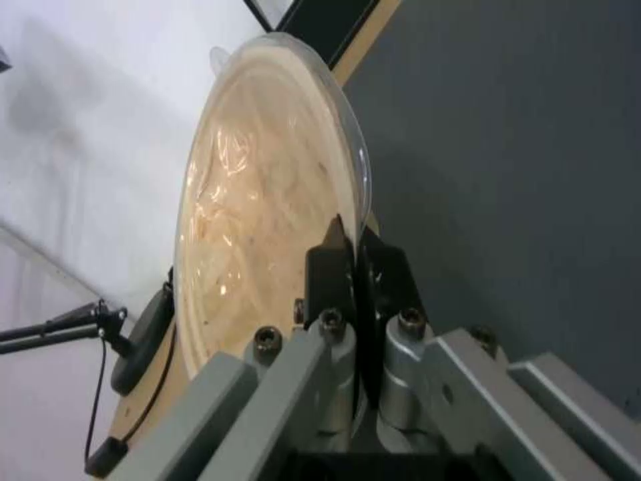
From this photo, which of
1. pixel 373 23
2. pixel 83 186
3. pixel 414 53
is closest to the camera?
pixel 414 53

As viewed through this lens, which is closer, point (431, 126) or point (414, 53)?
point (431, 126)

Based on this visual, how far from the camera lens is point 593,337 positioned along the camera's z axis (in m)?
0.108

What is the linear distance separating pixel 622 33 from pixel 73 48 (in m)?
0.720

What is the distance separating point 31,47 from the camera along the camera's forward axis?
0.545 metres

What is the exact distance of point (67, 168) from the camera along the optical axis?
0.603 m

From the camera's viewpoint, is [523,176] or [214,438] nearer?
[214,438]

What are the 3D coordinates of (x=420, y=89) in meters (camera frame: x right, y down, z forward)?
(0.084, -0.095, 0.269)

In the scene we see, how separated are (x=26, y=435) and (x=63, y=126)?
19.40 inches

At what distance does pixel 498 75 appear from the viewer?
205 mm

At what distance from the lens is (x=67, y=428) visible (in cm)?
69.4

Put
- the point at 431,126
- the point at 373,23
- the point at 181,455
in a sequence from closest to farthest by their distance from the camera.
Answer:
the point at 181,455 → the point at 431,126 → the point at 373,23

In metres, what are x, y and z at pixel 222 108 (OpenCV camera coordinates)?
(-0.061, -0.063, 0.205)

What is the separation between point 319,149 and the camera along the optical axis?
6.22 inches

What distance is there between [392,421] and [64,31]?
0.710 m

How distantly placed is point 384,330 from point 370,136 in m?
0.219

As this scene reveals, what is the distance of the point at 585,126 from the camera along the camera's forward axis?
0.477 ft

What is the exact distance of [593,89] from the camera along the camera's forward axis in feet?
0.495

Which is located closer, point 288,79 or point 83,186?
point 288,79

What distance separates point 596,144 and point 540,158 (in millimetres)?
21

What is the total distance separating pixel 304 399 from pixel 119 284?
0.733 metres

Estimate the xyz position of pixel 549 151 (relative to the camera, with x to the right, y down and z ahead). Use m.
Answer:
(0.108, -0.032, 0.153)

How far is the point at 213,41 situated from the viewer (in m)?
0.600
